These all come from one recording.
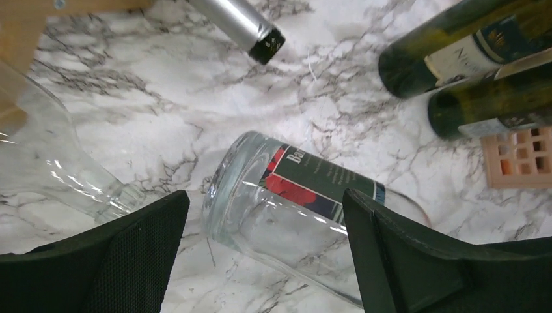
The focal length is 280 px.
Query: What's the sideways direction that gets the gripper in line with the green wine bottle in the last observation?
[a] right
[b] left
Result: a
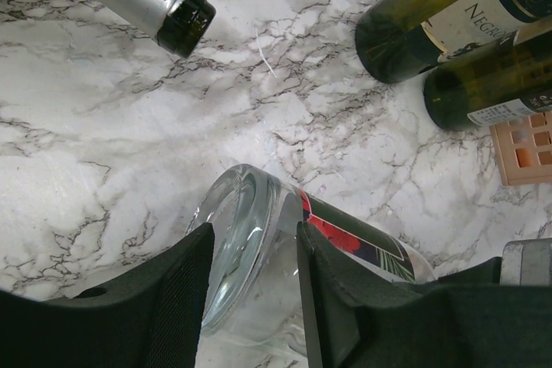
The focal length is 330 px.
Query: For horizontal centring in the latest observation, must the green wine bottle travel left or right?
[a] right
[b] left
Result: b
